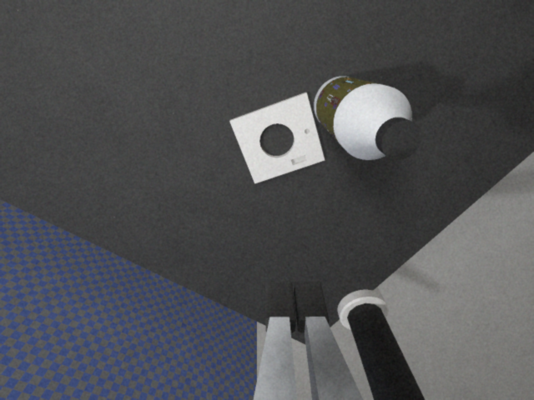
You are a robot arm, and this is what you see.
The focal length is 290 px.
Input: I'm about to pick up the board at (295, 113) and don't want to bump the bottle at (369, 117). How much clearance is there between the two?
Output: 4 mm.
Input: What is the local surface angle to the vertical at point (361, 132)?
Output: 30 deg.
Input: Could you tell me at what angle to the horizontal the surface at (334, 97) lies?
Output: 90 deg.
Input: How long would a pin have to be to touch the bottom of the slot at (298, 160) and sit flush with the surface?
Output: 6 mm.
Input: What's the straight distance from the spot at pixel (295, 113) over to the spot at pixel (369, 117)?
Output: 149 mm.
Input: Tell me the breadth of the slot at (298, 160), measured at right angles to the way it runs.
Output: 9 mm.
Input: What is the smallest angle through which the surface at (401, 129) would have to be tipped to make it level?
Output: 0 deg.
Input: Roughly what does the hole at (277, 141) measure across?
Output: 47 mm.
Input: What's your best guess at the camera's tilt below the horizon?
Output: 63 deg.
